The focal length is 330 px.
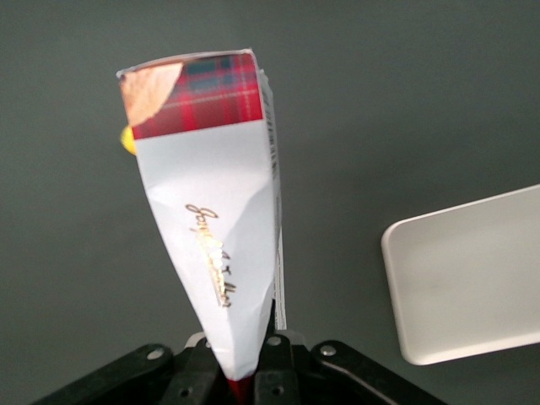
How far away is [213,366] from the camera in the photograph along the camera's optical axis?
10.1 cm

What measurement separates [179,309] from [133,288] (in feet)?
0.258

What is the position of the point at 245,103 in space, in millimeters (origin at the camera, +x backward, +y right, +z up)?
(-89, -7, 28)

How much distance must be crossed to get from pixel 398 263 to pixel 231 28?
414 millimetres

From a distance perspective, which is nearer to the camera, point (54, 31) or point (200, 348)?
point (200, 348)

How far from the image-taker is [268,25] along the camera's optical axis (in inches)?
16.52

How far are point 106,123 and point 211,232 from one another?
1.408ft

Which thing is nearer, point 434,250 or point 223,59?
point 223,59

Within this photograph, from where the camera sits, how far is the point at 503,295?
20.78 inches

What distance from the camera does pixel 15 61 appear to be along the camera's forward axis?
42.4 centimetres

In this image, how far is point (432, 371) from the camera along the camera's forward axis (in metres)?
0.574

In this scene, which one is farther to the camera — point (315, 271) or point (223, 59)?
point (315, 271)

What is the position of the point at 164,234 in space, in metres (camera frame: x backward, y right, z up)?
(-0.097, -0.032, -0.008)

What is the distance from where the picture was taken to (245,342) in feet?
0.326

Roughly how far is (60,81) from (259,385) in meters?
0.492

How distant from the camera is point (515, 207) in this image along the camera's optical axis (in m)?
0.491

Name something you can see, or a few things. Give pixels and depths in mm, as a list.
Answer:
- box (211, 229): 94 mm

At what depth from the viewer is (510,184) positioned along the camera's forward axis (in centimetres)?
48.4
